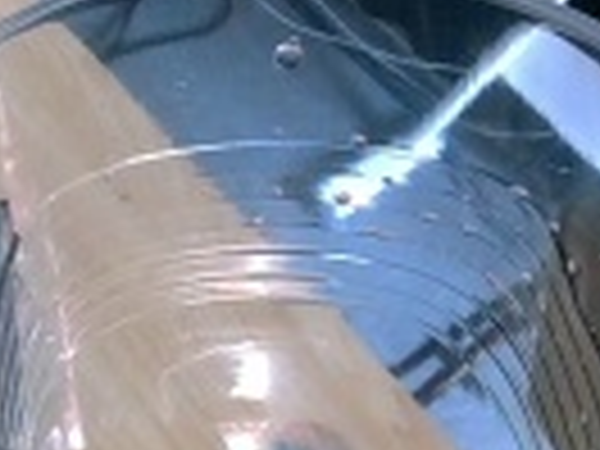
The spot at (265, 193) is at a depth of 13.6 centimetres.
In this image, the depth of the spot at (229, 297) is roughly 14.3 centimetres.
In the real scene, the spot at (265, 193) and the spot at (402, 297) are separated by 2.4 centimetres, point to point.
In the depth comparison of the spot at (561, 138) and the spot at (315, 247), the closer one is the spot at (561, 138).
Taking depth into account, the spot at (229, 297) and the spot at (293, 165) are 2.3 centimetres apart.
The 3D distance between the spot at (561, 138) and the spot at (315, 247) comes to 4.3 centimetres.
